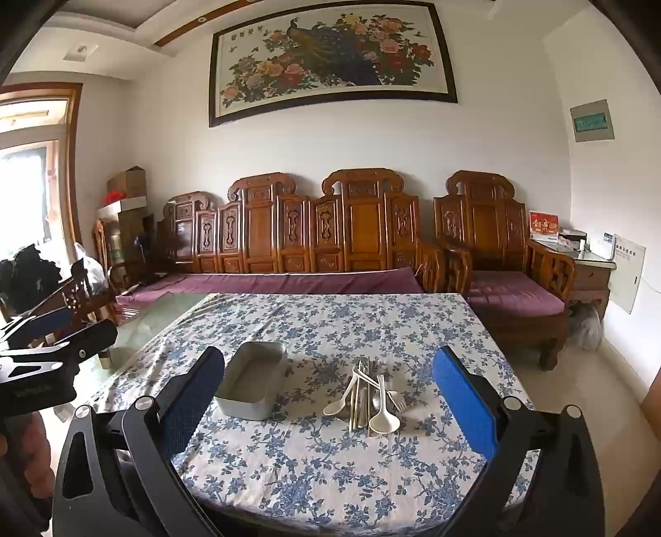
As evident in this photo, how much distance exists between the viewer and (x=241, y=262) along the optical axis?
1723 millimetres

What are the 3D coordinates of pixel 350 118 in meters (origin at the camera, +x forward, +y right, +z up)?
(1.427, 0.138, 1.049)

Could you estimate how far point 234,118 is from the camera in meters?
1.518

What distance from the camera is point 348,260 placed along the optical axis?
1591 mm

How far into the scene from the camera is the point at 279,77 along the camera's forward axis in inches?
53.43

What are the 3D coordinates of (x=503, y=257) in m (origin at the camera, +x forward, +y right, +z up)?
(1.385, 1.149, 0.144)

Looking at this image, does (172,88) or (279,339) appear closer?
(279,339)

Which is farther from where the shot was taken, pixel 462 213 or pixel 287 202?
pixel 287 202

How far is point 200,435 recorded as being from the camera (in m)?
0.379

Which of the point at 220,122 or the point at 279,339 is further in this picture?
the point at 220,122

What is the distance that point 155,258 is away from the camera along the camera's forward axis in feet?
5.932

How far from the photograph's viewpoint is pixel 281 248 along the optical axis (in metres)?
1.659

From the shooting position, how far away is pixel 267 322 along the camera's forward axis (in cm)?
80.8

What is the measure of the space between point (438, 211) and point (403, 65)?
41.46 inches

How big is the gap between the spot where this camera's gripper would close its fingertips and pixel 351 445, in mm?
349

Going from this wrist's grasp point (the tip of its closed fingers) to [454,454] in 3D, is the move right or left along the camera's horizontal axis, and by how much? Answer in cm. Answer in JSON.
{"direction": "right", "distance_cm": 21.0}

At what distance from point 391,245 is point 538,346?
109.6 cm

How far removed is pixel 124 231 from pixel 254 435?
205.3 cm

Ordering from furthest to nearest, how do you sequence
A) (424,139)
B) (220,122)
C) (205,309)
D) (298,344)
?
1. (220,122)
2. (424,139)
3. (205,309)
4. (298,344)

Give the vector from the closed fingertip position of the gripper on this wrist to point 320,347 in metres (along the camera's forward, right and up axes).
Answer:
(0.538, -0.024, -0.147)

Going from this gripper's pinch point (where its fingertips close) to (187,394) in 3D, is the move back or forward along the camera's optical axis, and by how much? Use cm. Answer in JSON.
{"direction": "back", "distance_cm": 5.3}

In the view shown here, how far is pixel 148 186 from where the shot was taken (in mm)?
1805

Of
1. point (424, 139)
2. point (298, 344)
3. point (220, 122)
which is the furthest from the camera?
point (220, 122)

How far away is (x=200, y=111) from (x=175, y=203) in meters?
0.796

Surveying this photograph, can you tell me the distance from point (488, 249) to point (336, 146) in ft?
3.930

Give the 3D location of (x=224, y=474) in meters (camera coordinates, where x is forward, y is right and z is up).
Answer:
(0.305, -0.173, -0.325)

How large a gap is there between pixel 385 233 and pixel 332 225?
0.335 metres
